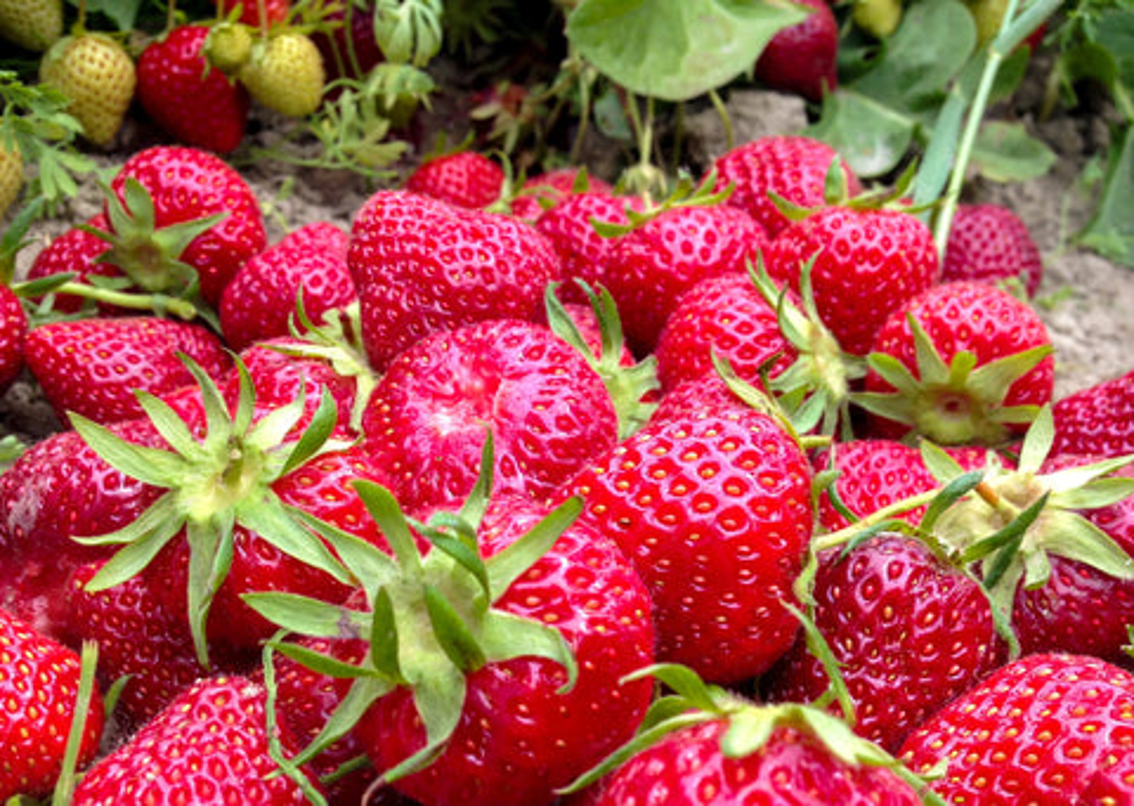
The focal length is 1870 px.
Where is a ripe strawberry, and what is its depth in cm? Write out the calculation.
Pixel: (709, 533)
Endpoints: (676, 419), (750, 677)
Size in pixels = √((750 - 676)² + (677 - 419)²) = 268 px
Physical size ≈ 3.3 cm
Depth = focal length × physical size / size in pixels = 1870 × 3.3 / 268 = 23.0 cm
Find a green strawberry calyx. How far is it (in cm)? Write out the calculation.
Pixel: (421, 613)
Endpoints: (291, 759), (579, 504)
Size in pixels = √((579 - 291)² + (759 - 504)²) = 385 px
Physical size ≈ 4.3 cm
Depth = focal length × physical size / size in pixels = 1870 × 4.3 / 385 = 20.9 cm
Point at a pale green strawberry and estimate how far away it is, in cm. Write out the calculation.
Pixel: (93, 81)
Endpoints: (72, 36), (114, 135)
Size in pixels = √((114 - 72)² + (135 - 36)²) = 108 px
Physical size ≈ 2.2 cm
Depth = focal length × physical size / size in pixels = 1870 × 2.2 / 108 = 38.1 cm
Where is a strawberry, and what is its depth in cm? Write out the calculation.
Pixel: (740, 755)
Endpoints: (575, 781), (908, 776)
Size in pixels = √((908 - 575)² + (781 - 776)²) = 333 px
Physical size ≈ 3.5 cm
Depth = focal length × physical size / size in pixels = 1870 × 3.5 / 333 = 19.7 cm
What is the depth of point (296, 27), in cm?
39.6
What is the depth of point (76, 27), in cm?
37.6
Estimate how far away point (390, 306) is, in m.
0.285
